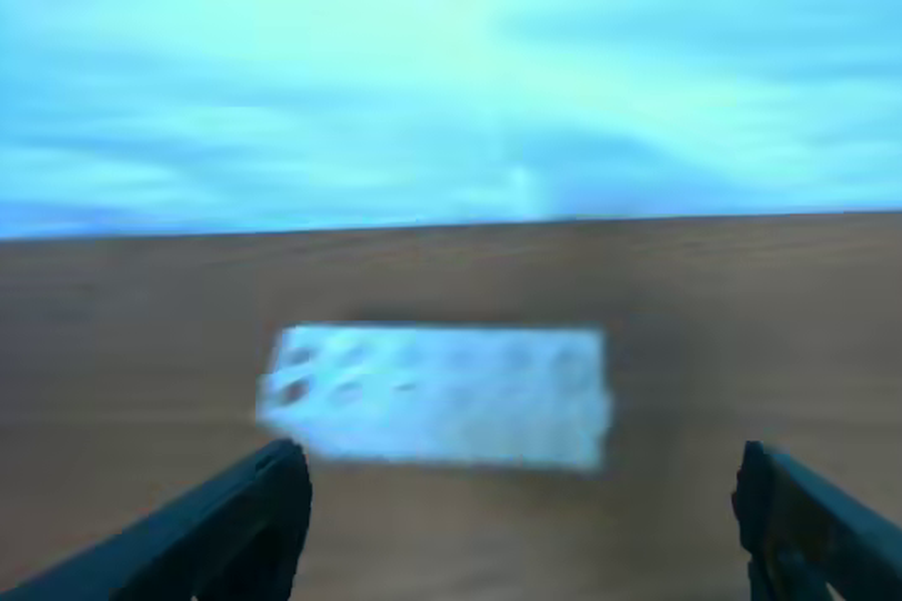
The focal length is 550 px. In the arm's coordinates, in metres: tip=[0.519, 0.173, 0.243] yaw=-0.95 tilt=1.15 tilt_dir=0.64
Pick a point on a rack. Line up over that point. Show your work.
Rack: pixel (440, 396)
Going straight down, the gripper lands at: (569, 586)
Offset right in the picture ~ -0.064 m
Offset up in the picture ~ 0.081 m
Picture right, in the arm's axes = (cos(yaw), sin(yaw)) = (cos(-0.95), sin(-0.95)) = (0.582, -0.813)
Picture up, in the arm's axes = (-sin(yaw), cos(yaw)) = (0.813, 0.582)
Move = offset right * picture right + offset up * picture up = -0.064 * (0.582, -0.813) + 0.081 * (0.813, 0.582) = (0.029, 0.099) m
Target = tip + move = (0.519, 0.173) + (0.029, 0.099) = (0.548, 0.272) m
Distance to move = sqrt(0.029**2 + 0.099**2) = 0.103 m
Lined up already (within 0.02 m)? 0.103 >= 0.02, so no
